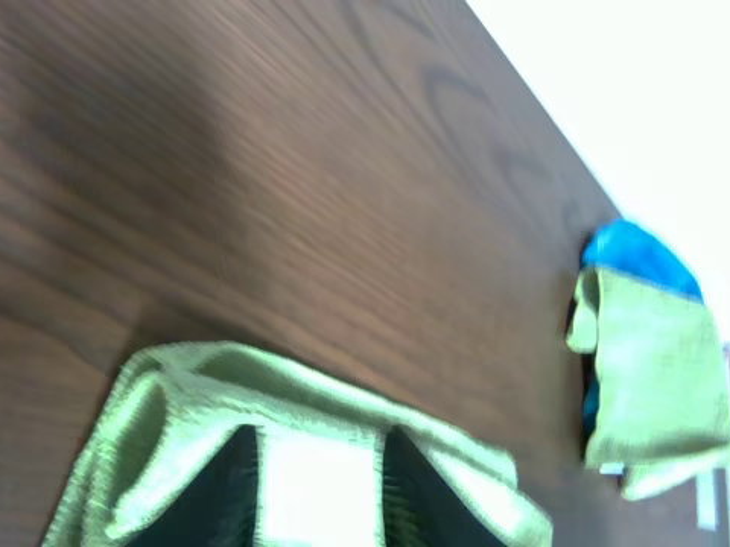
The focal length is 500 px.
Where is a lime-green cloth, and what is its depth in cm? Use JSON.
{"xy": [648, 328], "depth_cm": 47.5}
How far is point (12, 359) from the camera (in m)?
0.158
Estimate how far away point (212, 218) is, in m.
0.215
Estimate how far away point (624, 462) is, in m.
0.469
